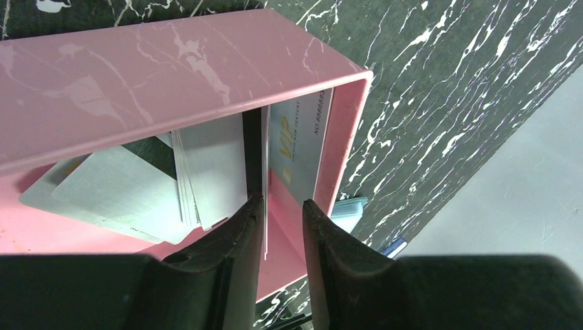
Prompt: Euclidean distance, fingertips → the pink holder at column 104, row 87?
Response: 3.6 in.

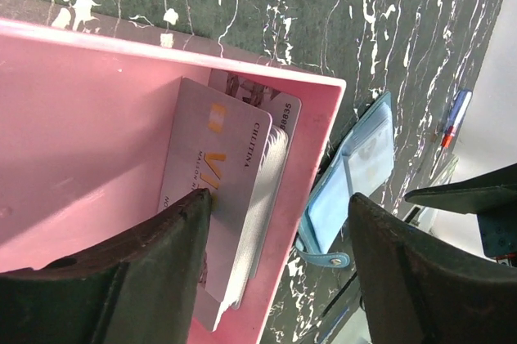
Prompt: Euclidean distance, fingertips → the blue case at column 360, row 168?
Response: 8.0 in.

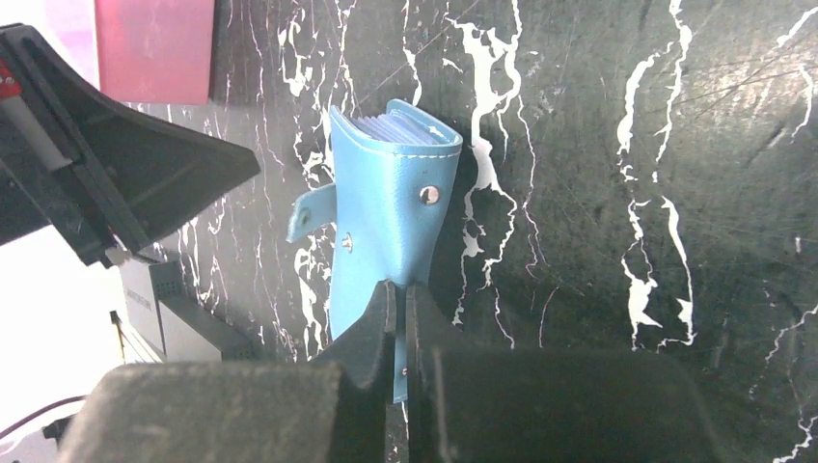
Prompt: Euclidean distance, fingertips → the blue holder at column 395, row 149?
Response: 2.1 in.

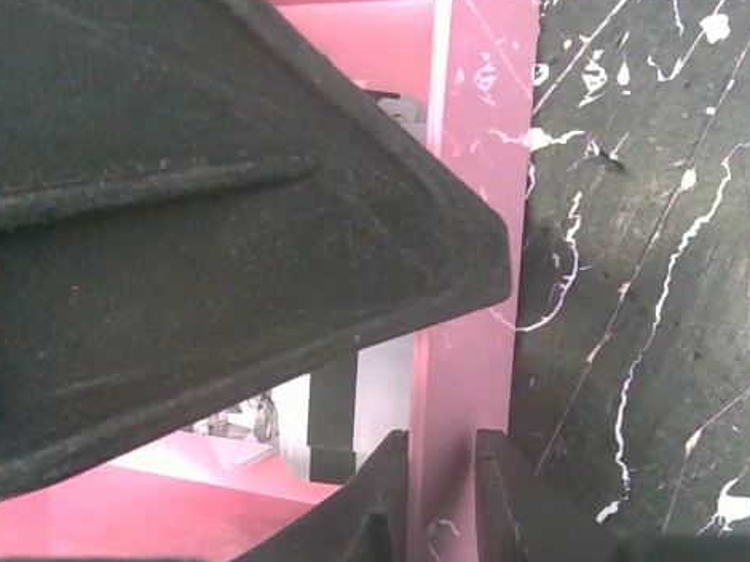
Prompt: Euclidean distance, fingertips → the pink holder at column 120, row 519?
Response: 3.7 in.

